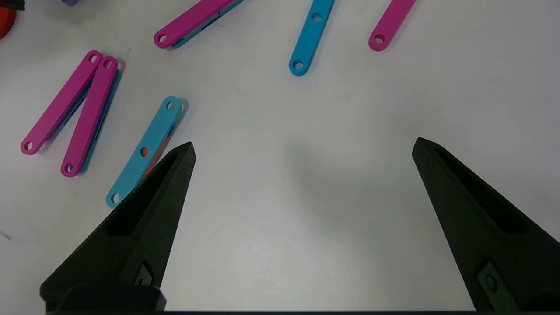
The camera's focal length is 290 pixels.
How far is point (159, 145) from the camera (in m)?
0.266
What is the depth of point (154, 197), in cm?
9.1
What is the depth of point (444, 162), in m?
0.103
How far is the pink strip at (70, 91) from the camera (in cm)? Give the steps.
True size: about 12.9 cm
Edges: (25, 153), (100, 52)
Size in the image = sqrt((100 - 25)^2 + (153 - 52)^2) = 126 px
Distance = focal length * true size / size in the image = 290 * 12.9 / 126 = 29.7 cm
